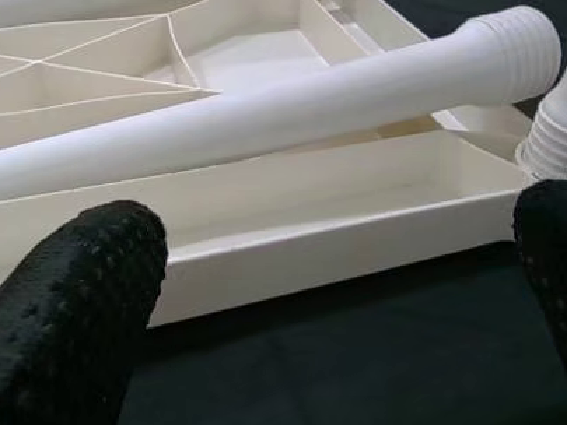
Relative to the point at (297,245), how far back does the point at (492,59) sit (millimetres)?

50

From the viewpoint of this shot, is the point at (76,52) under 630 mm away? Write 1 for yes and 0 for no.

1

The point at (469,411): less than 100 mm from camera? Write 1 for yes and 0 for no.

0

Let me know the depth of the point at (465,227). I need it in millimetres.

219

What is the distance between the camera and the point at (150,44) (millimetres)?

336

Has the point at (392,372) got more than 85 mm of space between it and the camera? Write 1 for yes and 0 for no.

1

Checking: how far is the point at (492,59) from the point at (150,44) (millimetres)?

198

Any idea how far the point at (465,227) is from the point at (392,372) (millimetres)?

63

